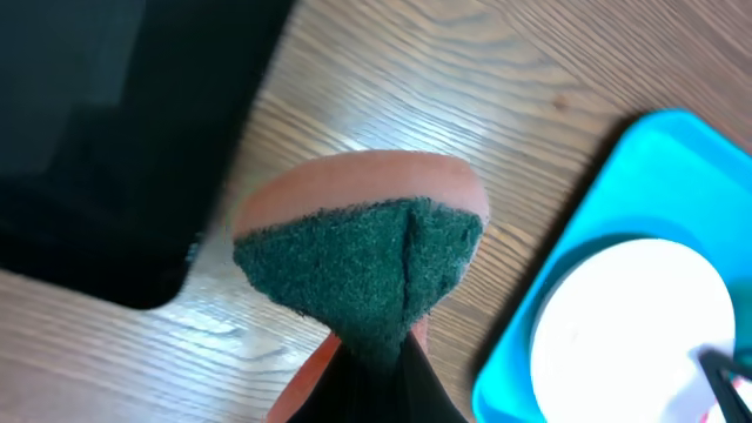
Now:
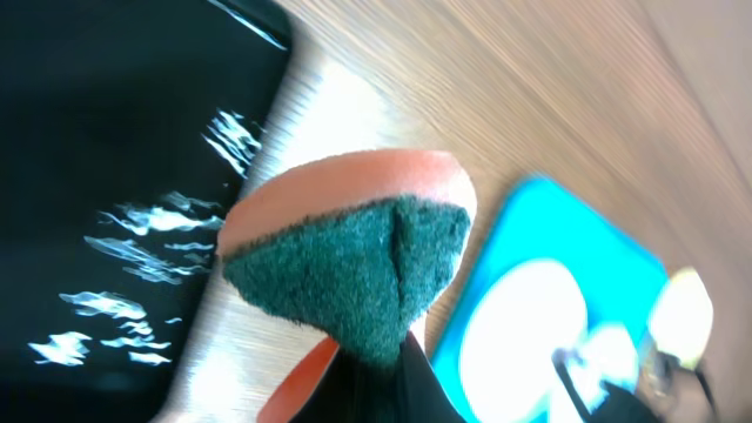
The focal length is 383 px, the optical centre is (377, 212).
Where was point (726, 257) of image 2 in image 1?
out of view
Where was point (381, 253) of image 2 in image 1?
moved
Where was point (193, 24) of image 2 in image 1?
out of view
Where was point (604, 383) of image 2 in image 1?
out of view
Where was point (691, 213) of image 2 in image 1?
out of view
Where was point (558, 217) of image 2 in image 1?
[702, 170]
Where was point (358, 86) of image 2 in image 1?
out of view
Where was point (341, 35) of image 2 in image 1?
out of view
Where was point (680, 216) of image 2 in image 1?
out of view
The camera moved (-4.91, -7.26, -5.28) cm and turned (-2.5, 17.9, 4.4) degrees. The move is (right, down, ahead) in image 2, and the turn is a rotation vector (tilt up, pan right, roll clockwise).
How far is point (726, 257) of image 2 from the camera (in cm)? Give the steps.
In image 1: out of view, so can't triangulate
Depth by eye ≈ 71.4 cm
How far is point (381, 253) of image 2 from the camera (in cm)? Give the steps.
In image 1: it moved, so can't triangulate
Depth by eye ≈ 6.9 cm
